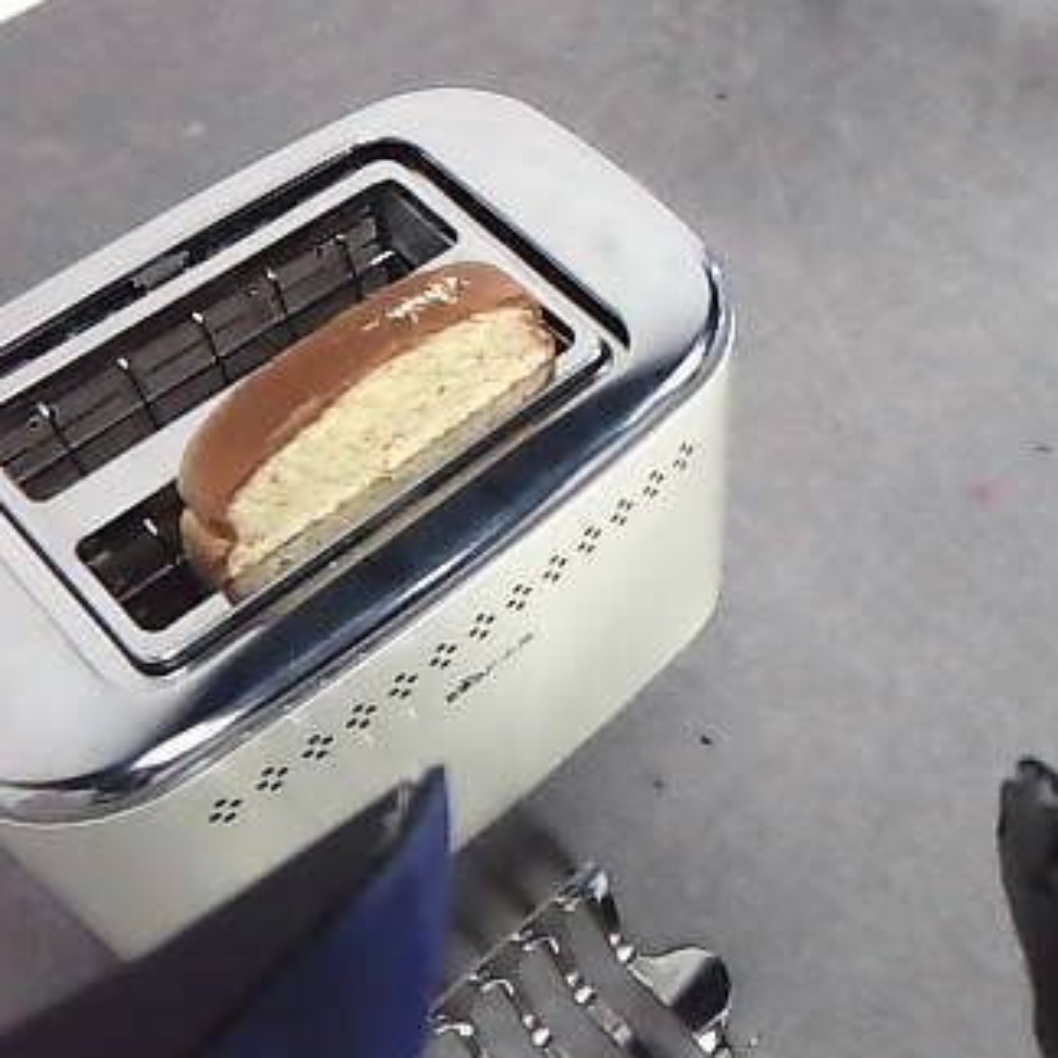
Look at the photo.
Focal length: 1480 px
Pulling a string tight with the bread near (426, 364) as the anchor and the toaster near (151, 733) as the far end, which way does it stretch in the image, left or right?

left

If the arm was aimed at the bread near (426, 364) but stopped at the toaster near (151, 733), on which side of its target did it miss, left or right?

left

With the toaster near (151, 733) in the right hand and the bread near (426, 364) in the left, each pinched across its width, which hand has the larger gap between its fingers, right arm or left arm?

right arm

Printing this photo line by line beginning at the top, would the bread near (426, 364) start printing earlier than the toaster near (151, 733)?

yes

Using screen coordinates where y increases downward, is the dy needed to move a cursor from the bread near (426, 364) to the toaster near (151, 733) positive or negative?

positive

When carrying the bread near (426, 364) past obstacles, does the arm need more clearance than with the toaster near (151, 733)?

no

